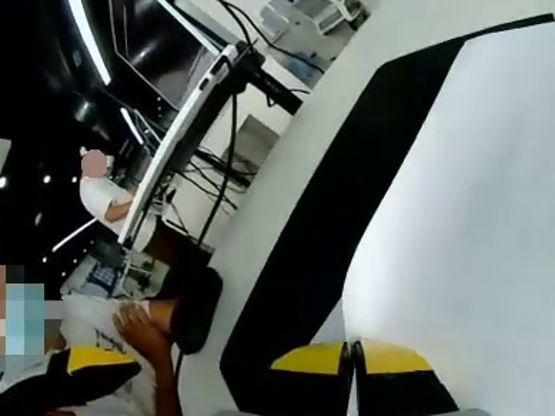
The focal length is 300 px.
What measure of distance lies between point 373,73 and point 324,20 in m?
2.969

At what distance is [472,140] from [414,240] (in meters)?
0.058

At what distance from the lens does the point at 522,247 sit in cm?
7.5

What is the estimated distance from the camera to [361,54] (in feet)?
1.134

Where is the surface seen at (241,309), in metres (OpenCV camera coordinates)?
(-0.032, 0.083, 0.238)

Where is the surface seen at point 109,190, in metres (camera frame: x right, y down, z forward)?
(-1.185, -0.123, 1.861)

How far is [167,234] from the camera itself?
1.812 metres

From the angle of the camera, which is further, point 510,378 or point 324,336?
point 324,336

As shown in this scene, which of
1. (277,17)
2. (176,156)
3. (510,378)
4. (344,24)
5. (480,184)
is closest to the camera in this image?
(510,378)

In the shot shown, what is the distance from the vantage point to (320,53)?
3.176 meters

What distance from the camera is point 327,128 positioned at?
0.946ft

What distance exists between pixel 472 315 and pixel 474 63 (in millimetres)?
159

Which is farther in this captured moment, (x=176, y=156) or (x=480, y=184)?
(x=176, y=156)

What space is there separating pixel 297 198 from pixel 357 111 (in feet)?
0.308

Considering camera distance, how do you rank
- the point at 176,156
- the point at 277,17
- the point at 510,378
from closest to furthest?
the point at 510,378, the point at 176,156, the point at 277,17

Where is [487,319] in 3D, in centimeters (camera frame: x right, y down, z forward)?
(6.6, 3.7, 7.5)

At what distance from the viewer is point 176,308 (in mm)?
324

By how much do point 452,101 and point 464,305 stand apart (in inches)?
4.84

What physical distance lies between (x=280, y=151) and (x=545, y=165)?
320 millimetres

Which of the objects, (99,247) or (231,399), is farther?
(99,247)

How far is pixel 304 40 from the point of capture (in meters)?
3.144

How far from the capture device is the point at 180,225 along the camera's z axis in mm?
1696

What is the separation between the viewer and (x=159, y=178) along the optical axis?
0.323 meters
